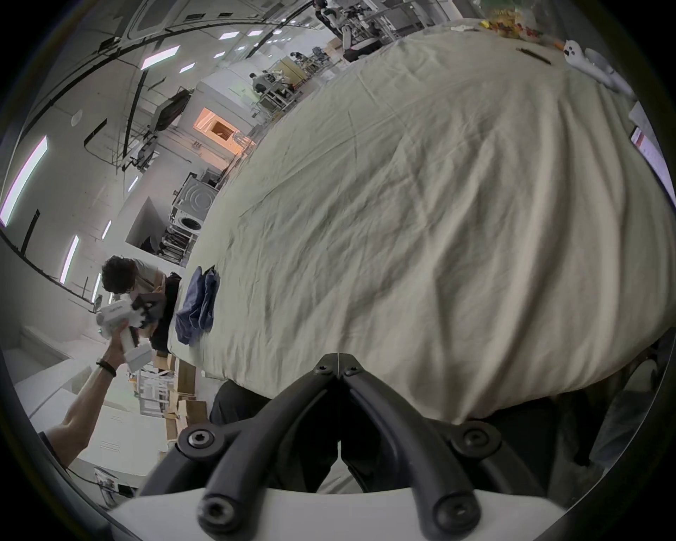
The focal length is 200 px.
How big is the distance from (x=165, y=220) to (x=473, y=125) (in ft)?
27.659

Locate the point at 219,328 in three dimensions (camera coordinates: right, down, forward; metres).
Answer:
(-0.244, 0.117, 0.352)

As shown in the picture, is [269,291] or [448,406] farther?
[269,291]

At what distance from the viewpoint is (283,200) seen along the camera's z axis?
0.352 meters

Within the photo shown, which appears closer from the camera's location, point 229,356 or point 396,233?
point 396,233

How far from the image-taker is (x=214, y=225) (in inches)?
31.29

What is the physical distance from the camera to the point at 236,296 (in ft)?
1.127

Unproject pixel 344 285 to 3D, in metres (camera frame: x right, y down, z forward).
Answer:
(0.007, 0.015, 0.194)

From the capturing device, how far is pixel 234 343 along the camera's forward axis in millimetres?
292

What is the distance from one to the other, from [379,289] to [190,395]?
8.157 ft

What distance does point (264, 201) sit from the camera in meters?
0.420

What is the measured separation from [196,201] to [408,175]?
10.031 ft

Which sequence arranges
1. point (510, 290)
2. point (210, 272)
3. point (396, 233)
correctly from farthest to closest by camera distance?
point (210, 272)
point (396, 233)
point (510, 290)

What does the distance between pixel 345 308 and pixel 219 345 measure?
300mm

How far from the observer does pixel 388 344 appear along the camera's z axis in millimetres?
146

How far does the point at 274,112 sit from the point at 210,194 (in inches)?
169.98

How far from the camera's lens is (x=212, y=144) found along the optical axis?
17.719 ft

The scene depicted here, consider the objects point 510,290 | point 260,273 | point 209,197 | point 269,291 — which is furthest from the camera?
point 209,197

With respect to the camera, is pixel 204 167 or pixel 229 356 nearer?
pixel 229 356

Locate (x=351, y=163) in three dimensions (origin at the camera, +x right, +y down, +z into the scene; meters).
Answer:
(0.019, -0.153, 0.257)

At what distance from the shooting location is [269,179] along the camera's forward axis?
461 mm

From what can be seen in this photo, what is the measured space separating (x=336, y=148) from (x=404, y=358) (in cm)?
32.7

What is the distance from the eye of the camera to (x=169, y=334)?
824mm
